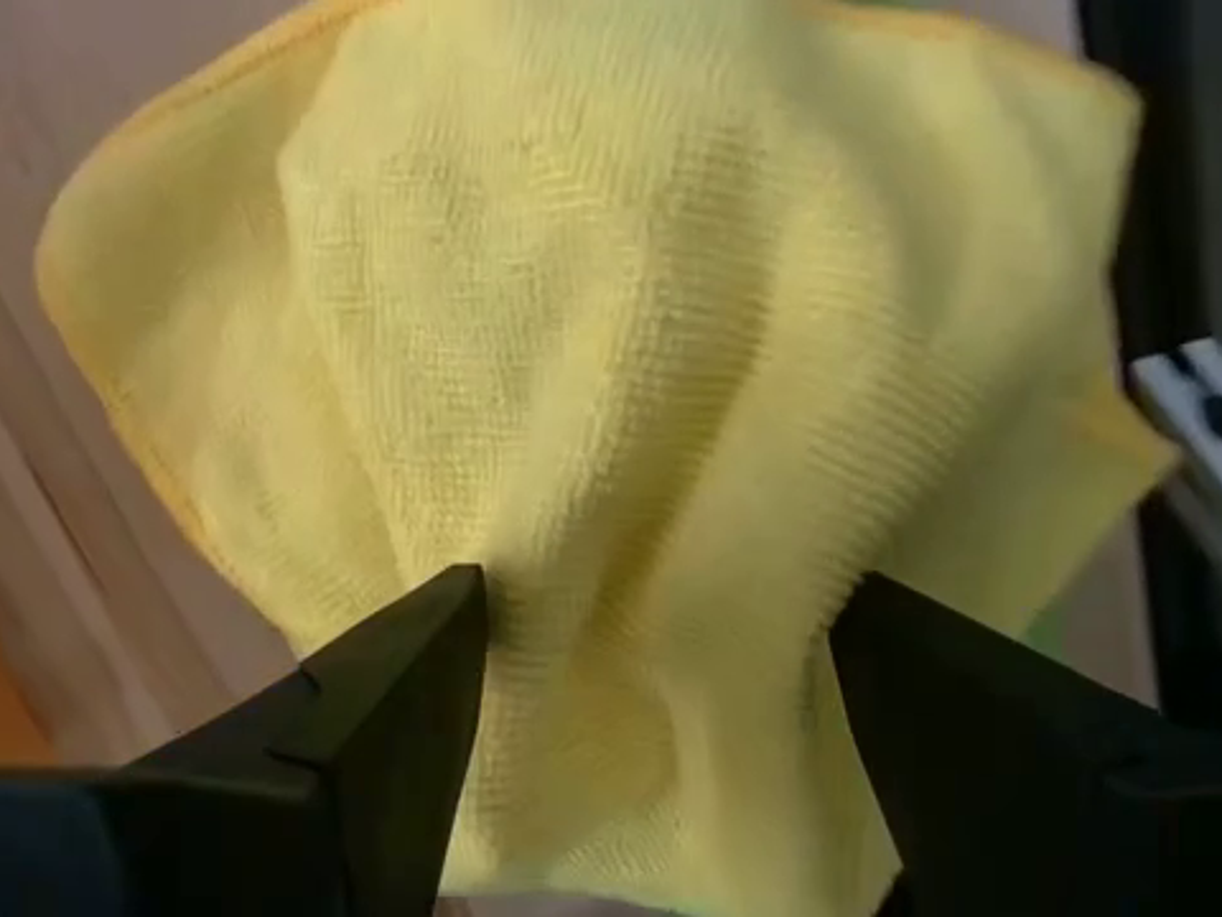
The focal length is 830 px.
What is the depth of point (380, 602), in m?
0.13
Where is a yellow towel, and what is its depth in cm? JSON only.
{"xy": [579, 294], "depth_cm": 10.4}
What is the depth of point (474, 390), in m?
0.11
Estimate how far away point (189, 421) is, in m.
0.14
